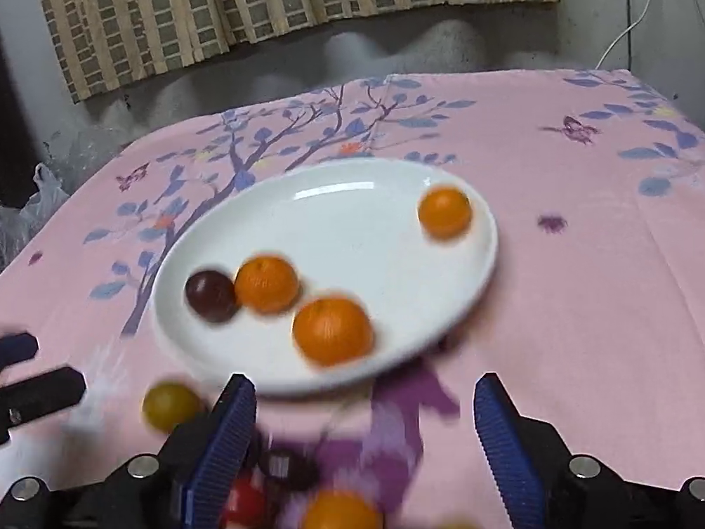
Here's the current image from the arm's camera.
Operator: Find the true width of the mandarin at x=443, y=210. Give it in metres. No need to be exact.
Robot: 0.04 m.
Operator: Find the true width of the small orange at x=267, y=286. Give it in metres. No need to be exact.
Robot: 0.04 m.
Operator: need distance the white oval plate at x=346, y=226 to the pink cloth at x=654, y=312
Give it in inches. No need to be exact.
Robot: 10 in.
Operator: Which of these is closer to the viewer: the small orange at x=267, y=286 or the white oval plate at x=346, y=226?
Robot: The small orange.
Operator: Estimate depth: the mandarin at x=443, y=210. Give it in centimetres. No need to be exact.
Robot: 31 cm.
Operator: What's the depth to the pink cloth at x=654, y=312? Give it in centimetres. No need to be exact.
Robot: 23 cm.
